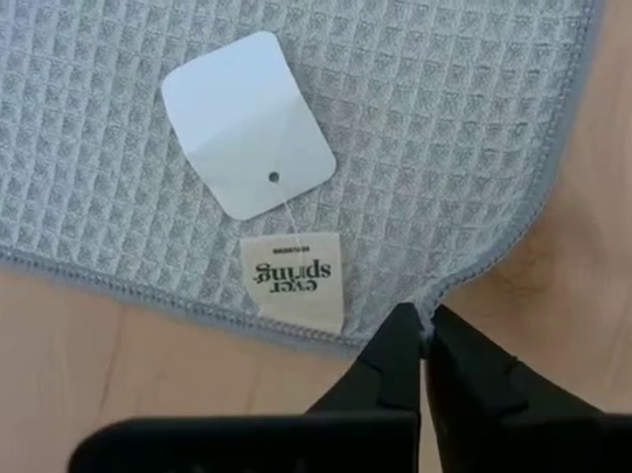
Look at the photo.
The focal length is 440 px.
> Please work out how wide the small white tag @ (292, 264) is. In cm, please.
2.7
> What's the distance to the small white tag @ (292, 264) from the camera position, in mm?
125
